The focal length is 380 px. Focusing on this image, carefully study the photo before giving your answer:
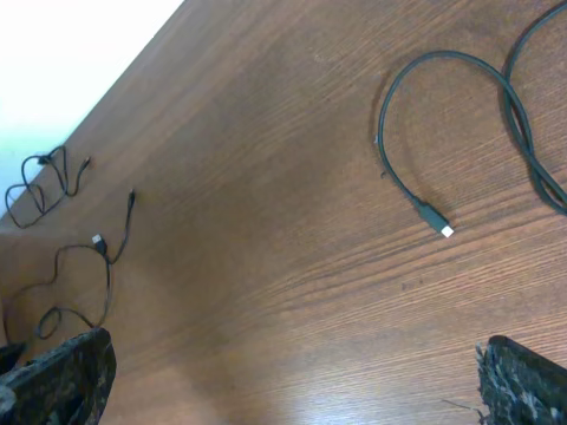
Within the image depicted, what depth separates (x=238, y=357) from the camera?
435 mm

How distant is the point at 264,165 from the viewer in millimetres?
414

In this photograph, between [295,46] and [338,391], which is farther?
[295,46]

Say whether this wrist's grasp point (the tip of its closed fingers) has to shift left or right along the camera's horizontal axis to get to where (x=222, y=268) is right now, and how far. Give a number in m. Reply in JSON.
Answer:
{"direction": "left", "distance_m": 0.074}

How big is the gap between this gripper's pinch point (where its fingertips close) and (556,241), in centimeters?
24.3

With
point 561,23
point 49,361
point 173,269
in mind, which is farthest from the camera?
point 173,269

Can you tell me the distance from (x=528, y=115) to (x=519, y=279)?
0.118m

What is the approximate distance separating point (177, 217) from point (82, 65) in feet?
0.872

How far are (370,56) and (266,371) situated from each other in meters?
0.332

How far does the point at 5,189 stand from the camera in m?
0.777

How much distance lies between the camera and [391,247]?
32.6 centimetres

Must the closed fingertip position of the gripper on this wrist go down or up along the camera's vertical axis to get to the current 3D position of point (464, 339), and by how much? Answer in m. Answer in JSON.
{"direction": "down", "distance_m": 0.064}

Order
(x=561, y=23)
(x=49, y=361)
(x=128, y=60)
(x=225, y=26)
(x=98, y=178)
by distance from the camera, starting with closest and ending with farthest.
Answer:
(x=49, y=361)
(x=561, y=23)
(x=225, y=26)
(x=128, y=60)
(x=98, y=178)

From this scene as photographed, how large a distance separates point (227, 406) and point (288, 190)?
262 mm

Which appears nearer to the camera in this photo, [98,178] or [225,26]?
[225,26]

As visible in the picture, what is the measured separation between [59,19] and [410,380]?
557mm

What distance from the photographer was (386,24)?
32.9 cm

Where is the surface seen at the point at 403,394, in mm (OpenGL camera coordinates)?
(102, -155, -319)

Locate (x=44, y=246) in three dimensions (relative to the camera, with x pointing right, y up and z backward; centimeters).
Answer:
(-45.1, -6.4, -74.2)

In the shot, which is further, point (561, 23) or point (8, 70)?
point (8, 70)

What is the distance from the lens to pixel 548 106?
25.6cm

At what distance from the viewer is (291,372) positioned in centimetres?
39.0

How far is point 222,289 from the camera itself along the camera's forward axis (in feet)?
1.478

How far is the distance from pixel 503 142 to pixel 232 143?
0.279 metres

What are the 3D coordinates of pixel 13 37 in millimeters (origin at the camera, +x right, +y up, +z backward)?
(-328, 214, -479)

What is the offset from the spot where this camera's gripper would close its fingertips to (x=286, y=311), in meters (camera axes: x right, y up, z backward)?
(-0.001, -0.066, -0.299)

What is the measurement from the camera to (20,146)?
67.5 centimetres
